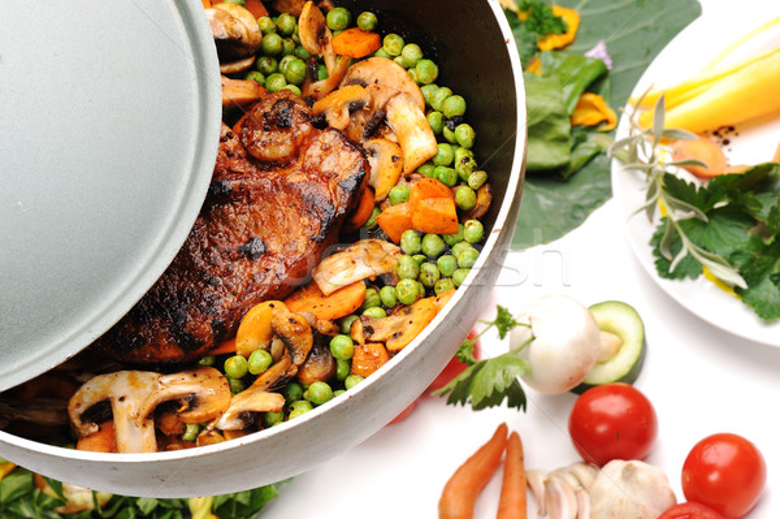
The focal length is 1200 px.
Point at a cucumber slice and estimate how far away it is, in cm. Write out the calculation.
Location: (627, 351)
Opposite edges: (610, 383), (624, 303)
Size in the image = sqrt((624 - 610)**2 + (383 - 303)**2) = 81 px
True size ~ 4.5 cm
Depth = focal length * true size / size in the image = 1200 * 4.5 / 81 = 66.7 cm
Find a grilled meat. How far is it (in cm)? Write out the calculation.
Location: (246, 234)
Opposite edges: (144, 362), (329, 130)
Size in the image = sqrt((329 - 144)**2 + (362 - 130)**2) = 297 px
True size ~ 12.8 cm
Depth = focal length * true size / size in the image = 1200 * 12.8 / 297 = 51.7 cm
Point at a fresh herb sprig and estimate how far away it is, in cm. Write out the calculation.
Location: (489, 372)
Opposite edges: (472, 407), (515, 320)
Size in the image = sqrt((515 - 472)**2 + (407 - 320)**2) = 97 px
True size ~ 5.0 cm
Depth = focal length * true size / size in the image = 1200 * 5.0 / 97 = 61.9 cm
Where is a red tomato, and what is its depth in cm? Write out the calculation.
Location: (612, 424)
Opposite edges: (570, 427), (657, 420)
Size in the image = sqrt((657 - 570)**2 + (427 - 420)**2) = 87 px
True size ~ 4.7 cm
Depth = focal length * true size / size in the image = 1200 * 4.7 / 87 = 64.8 cm
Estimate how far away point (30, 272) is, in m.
0.428
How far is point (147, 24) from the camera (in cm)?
43.5
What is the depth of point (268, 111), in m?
0.535
